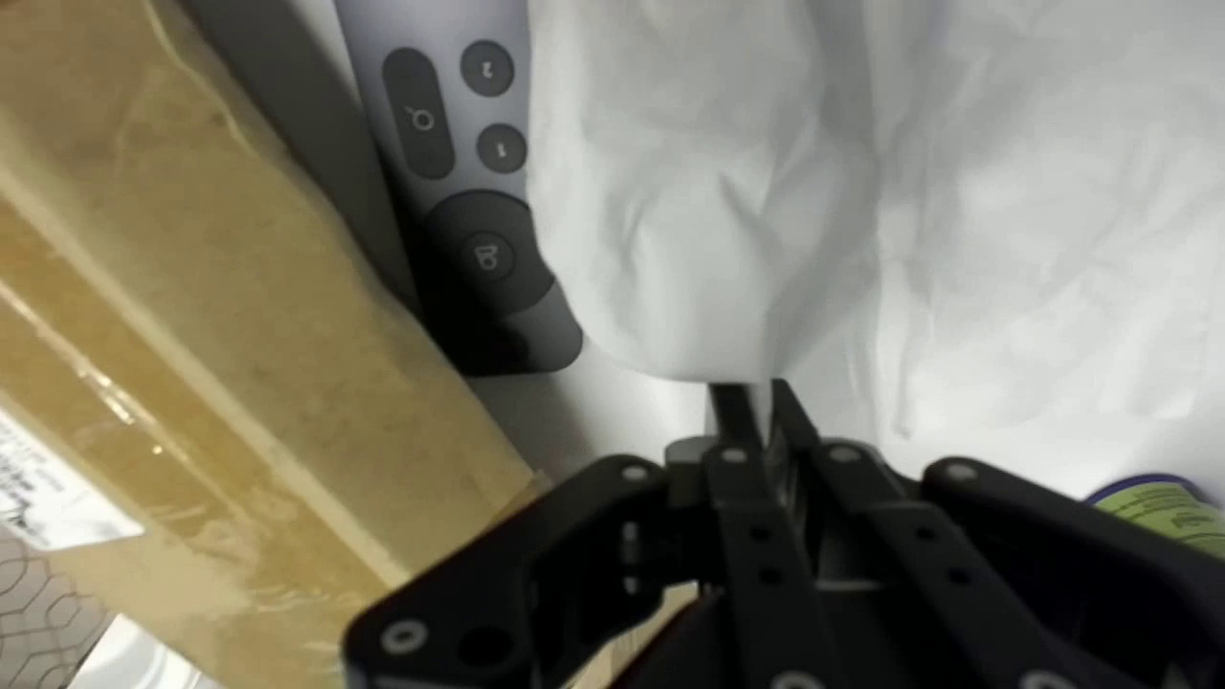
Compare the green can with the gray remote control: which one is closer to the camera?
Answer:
The gray remote control.
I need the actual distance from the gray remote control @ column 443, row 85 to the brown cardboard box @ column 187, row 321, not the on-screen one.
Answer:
Approximately 8.1 centimeters.
